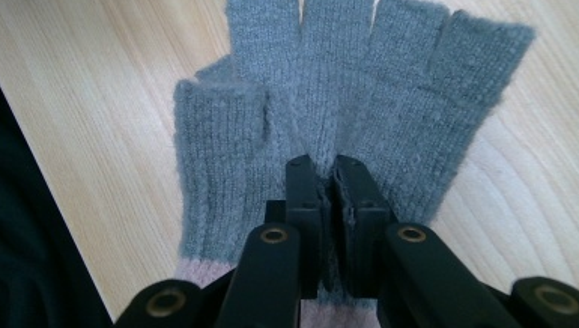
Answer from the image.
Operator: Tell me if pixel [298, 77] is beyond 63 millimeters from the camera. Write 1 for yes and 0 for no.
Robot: 1
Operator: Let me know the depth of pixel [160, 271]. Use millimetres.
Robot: About 194 millimeters.
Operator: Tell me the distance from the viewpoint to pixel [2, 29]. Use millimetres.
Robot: About 211 millimeters.
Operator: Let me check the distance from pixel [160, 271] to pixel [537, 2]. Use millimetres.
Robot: About 267 millimeters.
